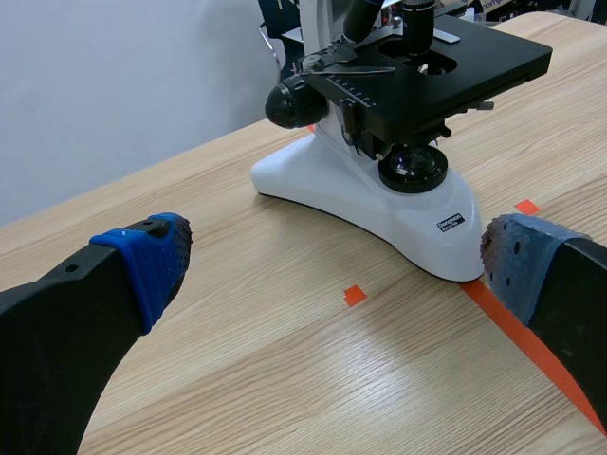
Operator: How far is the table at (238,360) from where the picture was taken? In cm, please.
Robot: 34.6 cm
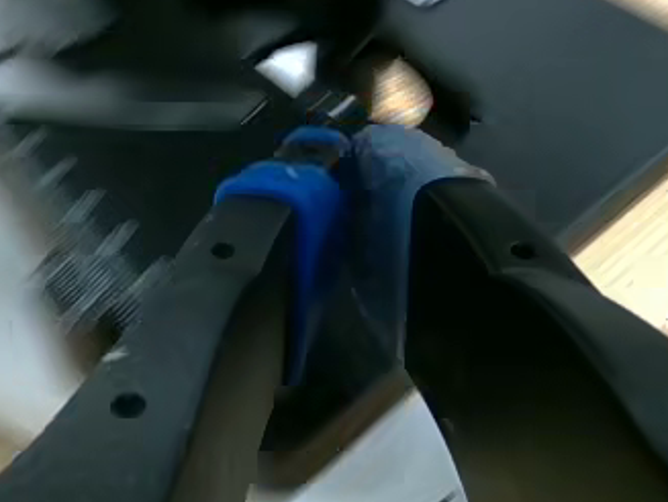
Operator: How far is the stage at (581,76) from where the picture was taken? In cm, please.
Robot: 16.2 cm
